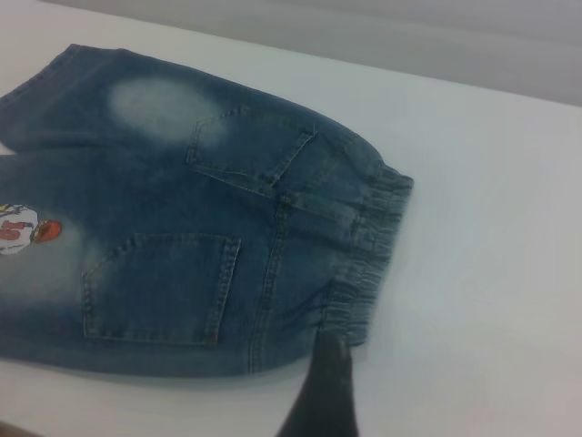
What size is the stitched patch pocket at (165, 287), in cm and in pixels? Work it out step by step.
Real span ≈ 12.8 cm
Edge pixels: (83, 282), (227, 291)
Span in pixels = √((227 - 83)² + (291 - 282)²) = 144 px
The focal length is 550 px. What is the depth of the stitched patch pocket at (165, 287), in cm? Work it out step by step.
Distance from the camera = focal length · real span / span in pixels = 550 · 12.8 / 144 = 48.9 cm
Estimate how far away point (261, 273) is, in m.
0.499
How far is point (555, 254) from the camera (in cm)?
55.7
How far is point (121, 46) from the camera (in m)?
0.799
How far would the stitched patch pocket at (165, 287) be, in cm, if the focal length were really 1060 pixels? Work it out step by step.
Distance from the camera = focal length · real span / span in pixels = 1060 · 12.8 / 144 = 94.2 cm
